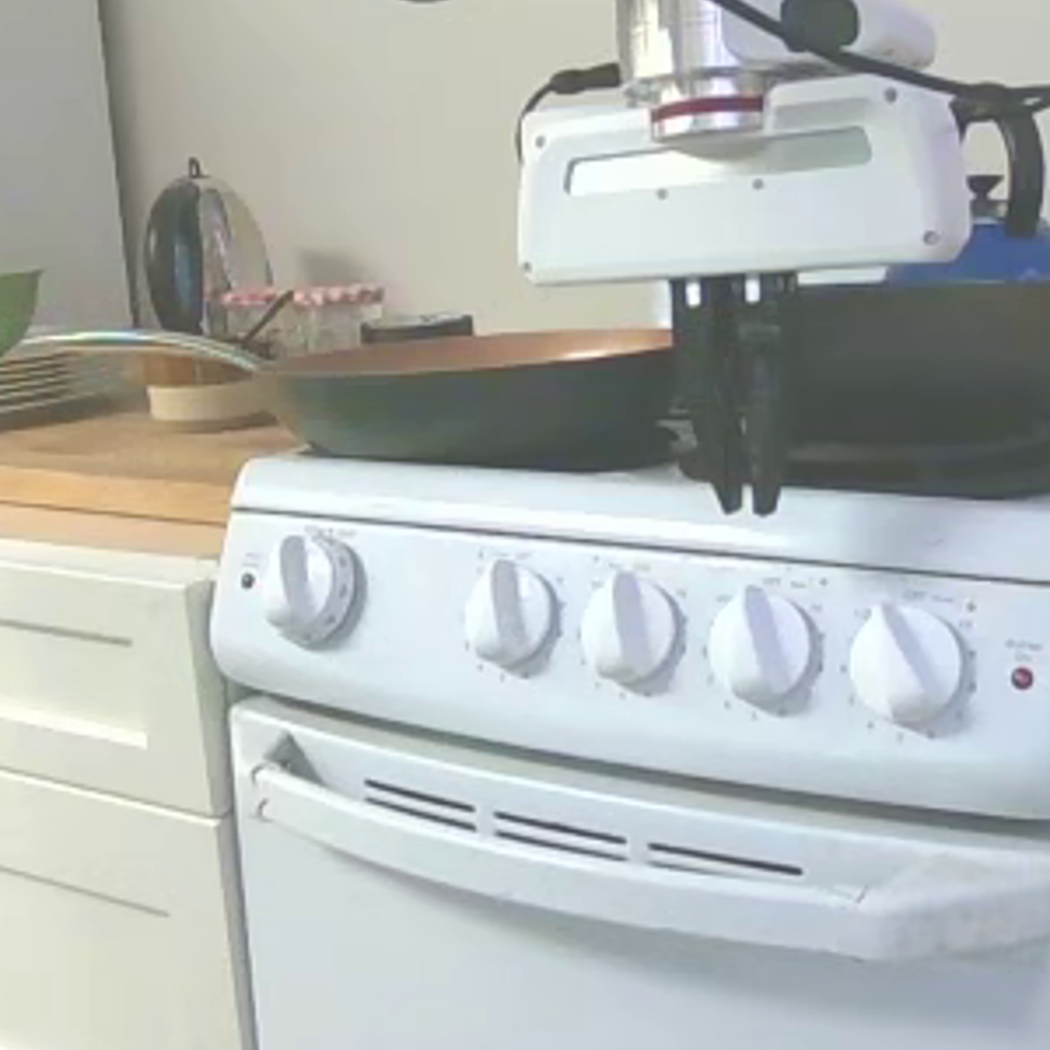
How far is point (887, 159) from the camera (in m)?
0.53
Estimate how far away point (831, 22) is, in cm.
52.4
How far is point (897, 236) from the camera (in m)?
0.53
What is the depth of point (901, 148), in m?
0.53
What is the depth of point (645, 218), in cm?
58.6
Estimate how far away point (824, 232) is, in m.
0.55
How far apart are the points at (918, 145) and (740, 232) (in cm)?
8.3
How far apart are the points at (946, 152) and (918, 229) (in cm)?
3.3
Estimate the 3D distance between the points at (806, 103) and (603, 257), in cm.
11.4
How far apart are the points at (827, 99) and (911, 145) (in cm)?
3.9
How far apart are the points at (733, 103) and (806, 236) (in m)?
0.06
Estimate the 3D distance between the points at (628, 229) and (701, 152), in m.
0.05
